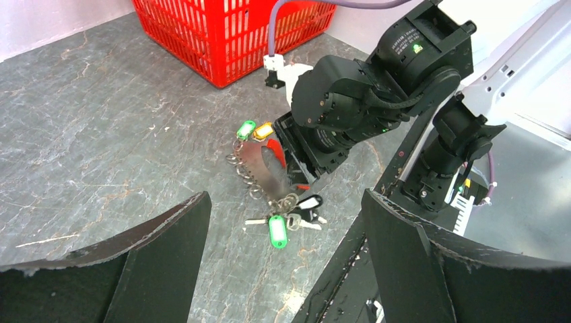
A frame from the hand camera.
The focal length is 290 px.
**I want to know how far the point at (x=442, y=63) is from the camera. Roughly is fine. Say it as you would aloud.**
two hundred fifty-one millimetres

**How far is the point at (x=442, y=63) away from the point at (x=85, y=17)? Roughly is fine. Say it as you would aloud.**
seven hundred thirty-nine millimetres

**i need the depth for the point at (x=213, y=16)
Roughly is fine. Say it as you would aloud.**
four hundred forty-one millimetres

**Tell me how far it is between the point at (x=46, y=247) and the point at (x=516, y=56). Roughly is fine. Say it as you would aloud.**
six hundred forty-three millimetres

**Identify whichever of the point at (x=454, y=173) and the point at (x=46, y=247) lies farther from the camera.**
the point at (x=454, y=173)

**What distance separates the point at (x=516, y=56) from the camera? Roughly is fine. Say it as you would aloud.**
three hundred sixty millimetres

**Tell me how far into the scene the point at (x=521, y=132) sits, measured from the camera. Roughly is fine. Say it as you would aloud.**
six hundred forty-five millimetres

